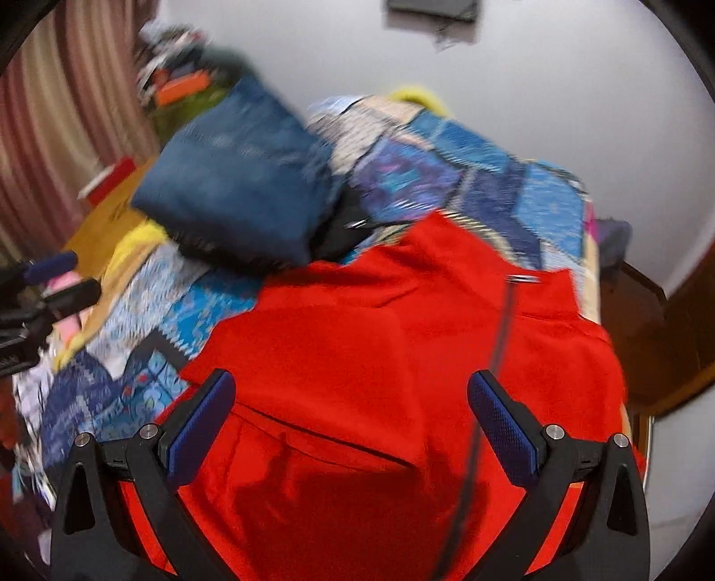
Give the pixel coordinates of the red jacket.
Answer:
(402, 357)

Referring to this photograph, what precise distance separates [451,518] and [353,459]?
0.09 meters

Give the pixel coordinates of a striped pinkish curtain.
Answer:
[53, 133]

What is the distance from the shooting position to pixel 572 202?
475mm

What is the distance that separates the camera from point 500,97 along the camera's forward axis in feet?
2.83

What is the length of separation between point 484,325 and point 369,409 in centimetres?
13.9

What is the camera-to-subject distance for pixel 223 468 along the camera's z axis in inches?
6.84

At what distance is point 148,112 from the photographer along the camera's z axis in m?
0.95

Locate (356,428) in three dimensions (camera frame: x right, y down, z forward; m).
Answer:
(0.006, 0.099, 0.190)

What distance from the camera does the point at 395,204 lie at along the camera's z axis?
0.39 metres

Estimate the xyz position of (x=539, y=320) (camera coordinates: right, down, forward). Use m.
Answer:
(0.192, 0.024, 0.228)

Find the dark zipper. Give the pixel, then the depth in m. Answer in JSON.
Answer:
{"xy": [498, 339], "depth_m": 0.235}

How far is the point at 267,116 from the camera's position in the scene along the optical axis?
1.062ft

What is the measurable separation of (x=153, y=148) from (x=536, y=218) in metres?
1.82

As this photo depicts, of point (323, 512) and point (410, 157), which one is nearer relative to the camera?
point (323, 512)

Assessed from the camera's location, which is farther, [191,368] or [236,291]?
[236,291]

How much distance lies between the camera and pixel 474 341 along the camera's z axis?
240mm

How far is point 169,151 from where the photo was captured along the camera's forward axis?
252mm

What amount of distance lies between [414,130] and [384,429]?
588mm

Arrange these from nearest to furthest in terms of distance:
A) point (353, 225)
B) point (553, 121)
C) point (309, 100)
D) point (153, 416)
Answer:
1. point (153, 416)
2. point (353, 225)
3. point (553, 121)
4. point (309, 100)
